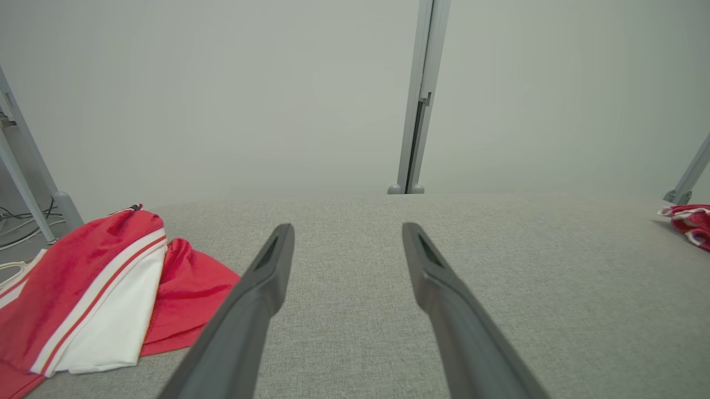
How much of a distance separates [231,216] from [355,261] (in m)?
0.22

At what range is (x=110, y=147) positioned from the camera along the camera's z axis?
70.5cm

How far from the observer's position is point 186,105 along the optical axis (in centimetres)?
67.4

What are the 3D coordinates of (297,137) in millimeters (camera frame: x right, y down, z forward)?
(-155, -206, 742)

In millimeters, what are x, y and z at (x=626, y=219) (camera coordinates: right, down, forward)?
(455, 11, 434)

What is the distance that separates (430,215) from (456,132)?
459 mm

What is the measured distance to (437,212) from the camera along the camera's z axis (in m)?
0.43

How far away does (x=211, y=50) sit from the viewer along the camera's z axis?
0.62 m

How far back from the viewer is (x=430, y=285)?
7.6 cm

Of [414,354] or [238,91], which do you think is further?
[238,91]

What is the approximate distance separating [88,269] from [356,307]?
25.2 centimetres

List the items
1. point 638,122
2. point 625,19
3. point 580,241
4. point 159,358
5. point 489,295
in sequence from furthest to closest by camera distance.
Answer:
point 638,122 > point 625,19 > point 580,241 > point 489,295 > point 159,358

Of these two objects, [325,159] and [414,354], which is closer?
[414,354]

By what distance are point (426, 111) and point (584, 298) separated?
593 millimetres

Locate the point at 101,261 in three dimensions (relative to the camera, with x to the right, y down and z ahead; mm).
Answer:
(-235, 46, 244)

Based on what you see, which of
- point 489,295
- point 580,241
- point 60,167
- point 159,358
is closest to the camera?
point 159,358

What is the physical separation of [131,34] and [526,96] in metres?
0.99

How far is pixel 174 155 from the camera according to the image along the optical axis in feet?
2.41

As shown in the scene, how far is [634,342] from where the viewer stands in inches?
9.14

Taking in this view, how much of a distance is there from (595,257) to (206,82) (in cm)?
83.0

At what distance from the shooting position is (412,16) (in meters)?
0.62

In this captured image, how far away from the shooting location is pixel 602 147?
2.704 feet

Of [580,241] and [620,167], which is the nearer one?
[580,241]
